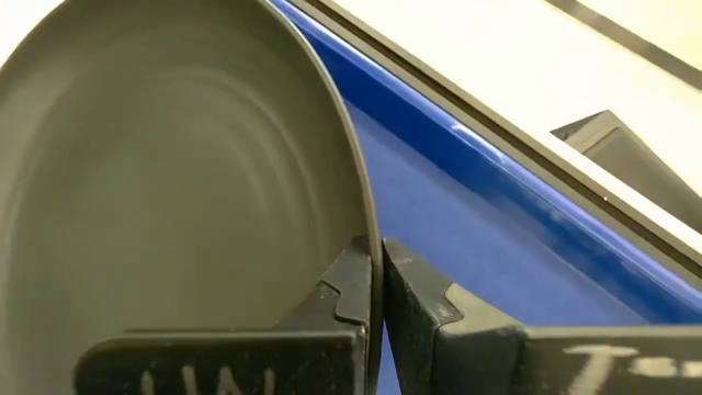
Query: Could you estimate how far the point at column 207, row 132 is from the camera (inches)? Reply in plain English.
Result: Measured from the camera, the point at column 207, row 132 is 5.3 inches away.
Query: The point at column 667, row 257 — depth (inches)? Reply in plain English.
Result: The picture puts the point at column 667, row 257 at a depth of 6.9 inches.
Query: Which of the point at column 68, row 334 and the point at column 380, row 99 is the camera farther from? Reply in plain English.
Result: Measured from the camera, the farther of the point at column 68, row 334 and the point at column 380, row 99 is the point at column 380, row 99.
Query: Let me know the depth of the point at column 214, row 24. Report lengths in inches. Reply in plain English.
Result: The camera sees the point at column 214, row 24 at a depth of 5.3 inches.
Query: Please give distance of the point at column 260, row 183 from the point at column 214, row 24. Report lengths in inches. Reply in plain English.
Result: The estimated distance from the point at column 214, row 24 to the point at column 260, row 183 is 2.5 inches.
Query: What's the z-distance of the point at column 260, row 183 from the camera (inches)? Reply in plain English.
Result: From the viewpoint of this photo, the point at column 260, row 183 is 5.1 inches away.
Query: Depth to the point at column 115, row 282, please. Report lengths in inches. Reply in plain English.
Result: The estimated depth of the point at column 115, row 282 from the camera is 5.5 inches.
